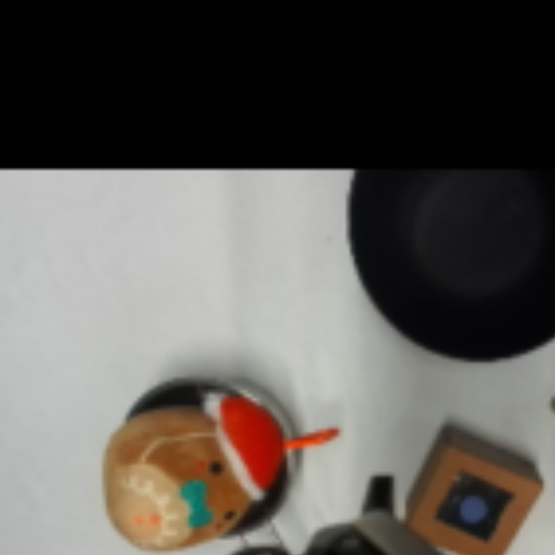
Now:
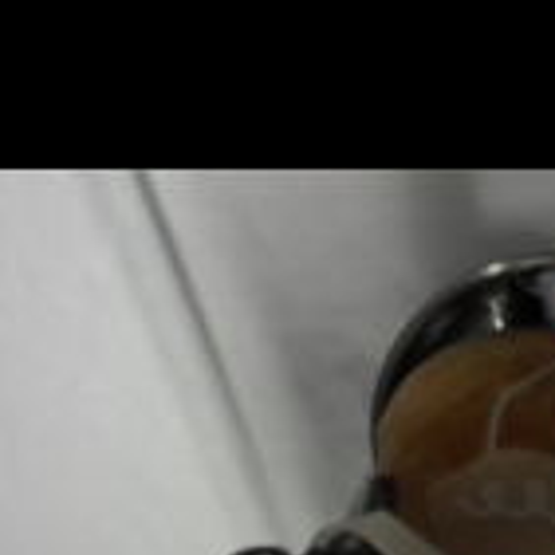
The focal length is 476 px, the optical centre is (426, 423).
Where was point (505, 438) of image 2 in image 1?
[149, 459]
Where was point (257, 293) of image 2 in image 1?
[100, 335]
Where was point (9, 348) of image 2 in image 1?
out of view
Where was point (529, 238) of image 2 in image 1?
[253, 359]
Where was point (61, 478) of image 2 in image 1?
out of view
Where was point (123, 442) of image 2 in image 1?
out of view
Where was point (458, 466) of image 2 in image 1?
[122, 463]
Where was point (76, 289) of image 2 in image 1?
out of view
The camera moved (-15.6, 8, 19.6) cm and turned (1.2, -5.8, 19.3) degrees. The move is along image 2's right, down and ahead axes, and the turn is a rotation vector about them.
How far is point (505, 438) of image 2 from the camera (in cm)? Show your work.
Same point in image 1: (149, 459)
Lens distortion: small
Corrected for the turn = (149, 459) rotated by (-1.2, 5.8, -19.3) degrees = (236, 545)
Shift in x = 236 − 505 = -269 px
Pixels from centre = 236 − 426 = -190 px
Depth = (focal length × move right − pixels from centre × move ahead) / shift = (476 × (-15.6) − (-190) × 19.6) / (-269) = (-7425.6 − (-3724)) / (-269) = -3701.6 / (-269) = 13.8 cm
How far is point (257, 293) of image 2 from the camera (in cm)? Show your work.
Same point in image 1: (100, 335)
Lens distortion: small
Corrected for the turn = (100, 335) rotated by (-1.2, 5.8, -19.3) degrees = (158, 448)
Shift in y = 448 − 293 = 155 px
Pixels from centre = 448 − 423 = 25 px
Depth = (focal length × move down − pixels from centre × move ahead) / shift = (476 × 8 − 25 × 19.6) / 155 = (3808 − 490) / 155 = 3318 / 155 = 21.4 cm
